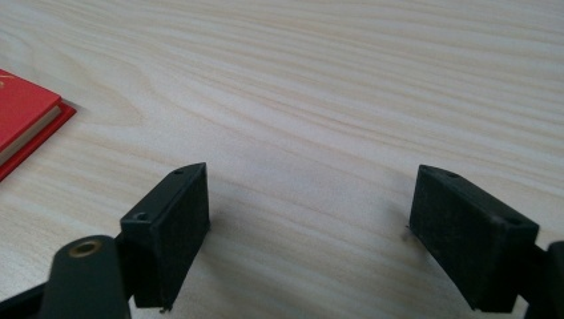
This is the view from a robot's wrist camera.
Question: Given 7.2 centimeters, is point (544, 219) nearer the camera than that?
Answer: Nope

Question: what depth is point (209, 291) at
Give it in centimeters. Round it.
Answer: 9 centimeters

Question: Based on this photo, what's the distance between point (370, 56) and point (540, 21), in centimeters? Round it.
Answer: 10 centimeters

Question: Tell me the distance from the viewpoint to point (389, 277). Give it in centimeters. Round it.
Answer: 9 centimeters

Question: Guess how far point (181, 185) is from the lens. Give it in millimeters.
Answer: 72 millimeters

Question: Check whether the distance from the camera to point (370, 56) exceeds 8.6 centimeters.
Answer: Yep

